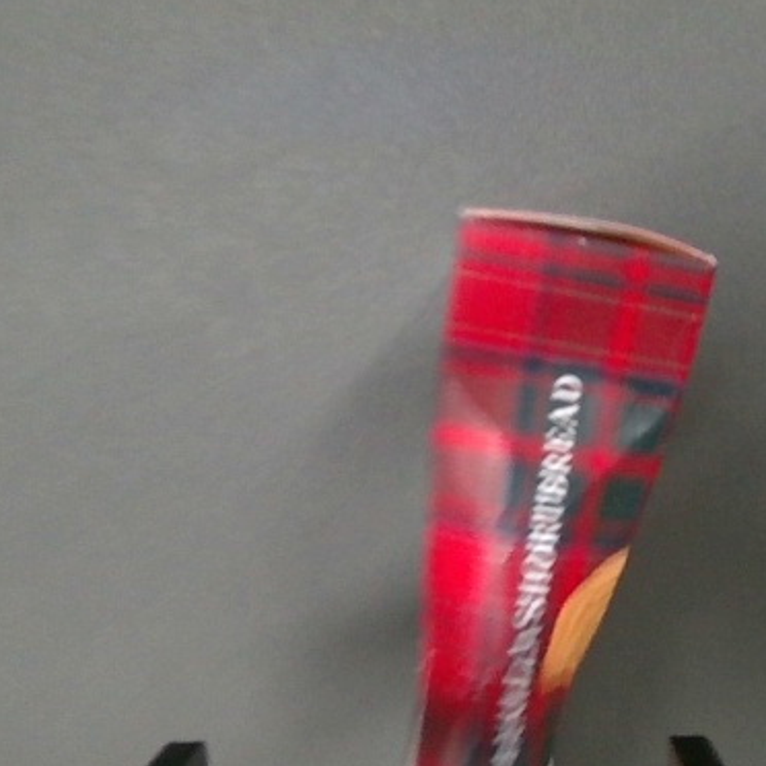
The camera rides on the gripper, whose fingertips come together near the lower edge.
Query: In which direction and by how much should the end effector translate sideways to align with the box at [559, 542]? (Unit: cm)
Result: Right by 2.3 centimetres.
